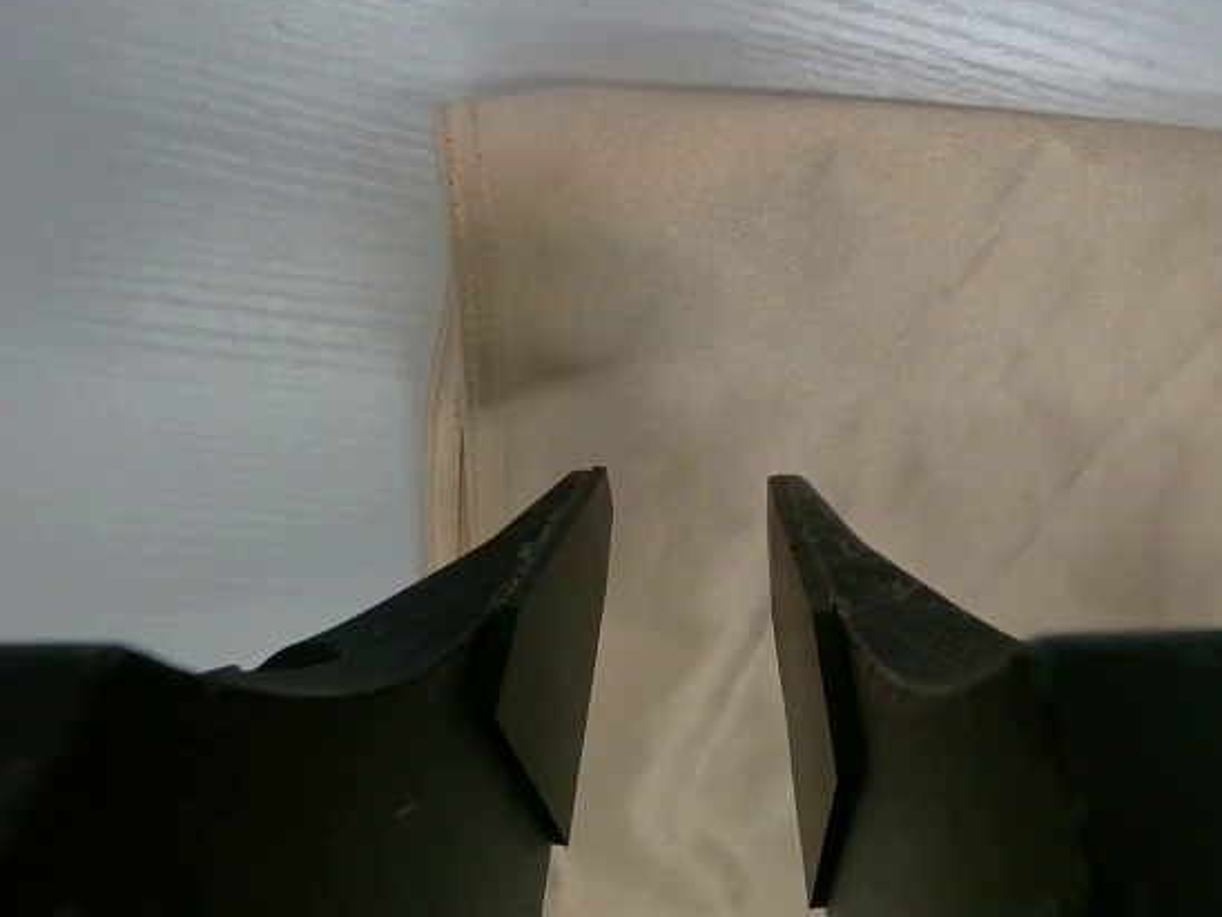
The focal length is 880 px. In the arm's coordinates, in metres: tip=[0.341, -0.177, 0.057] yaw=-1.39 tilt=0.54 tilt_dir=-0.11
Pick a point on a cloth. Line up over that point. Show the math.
Cloth: at (1098, 369)
Spot straight below the gripper: (657, 395)
Error right in the picture ≈ 0.104 m
Error up in the picture ≈ -0.001 m
Picture right, in the arm's axes = (cos(yaw), sin(yaw)) = (cos(-1.39), sin(-1.39)) = (0.180, -0.984)
Picture up, in the arm's axes = (-sin(yaw), cos(yaw)) = (0.984, 0.180)
Move = error right × picture right + error up × picture up = 0.104 × (0.180, -0.984) + (-0.001) × (0.984, 0.180) = (0.018, -0.103) m
Goal = tip + move = (0.341, -0.177) + (0.018, -0.103) = (0.359, -0.280) m
Distance to move = √(0.018² + (-0.103)²) = 0.105 m
Already lined up (within 0.02 m)? 0.105 ≥ 0.02, so no
